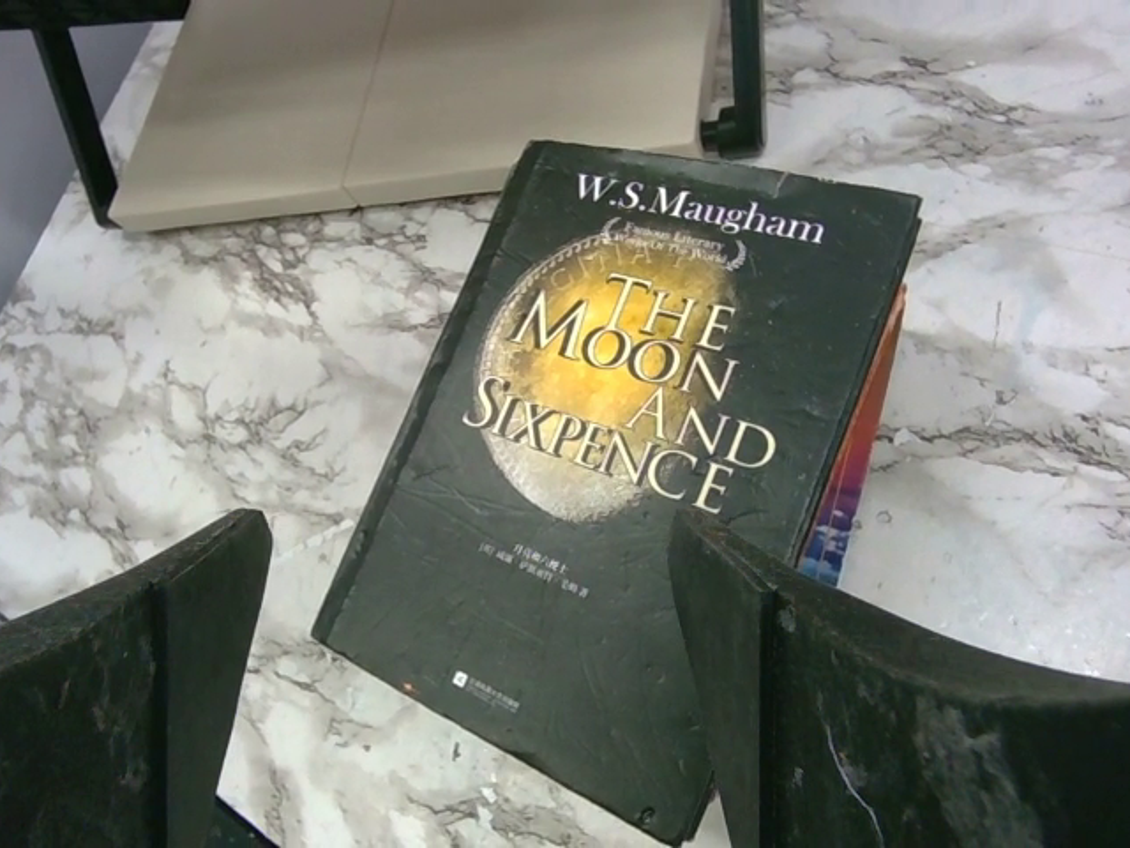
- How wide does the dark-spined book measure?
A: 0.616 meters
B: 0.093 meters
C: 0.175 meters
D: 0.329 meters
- C
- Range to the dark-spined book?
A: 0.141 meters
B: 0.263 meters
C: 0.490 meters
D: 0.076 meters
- B
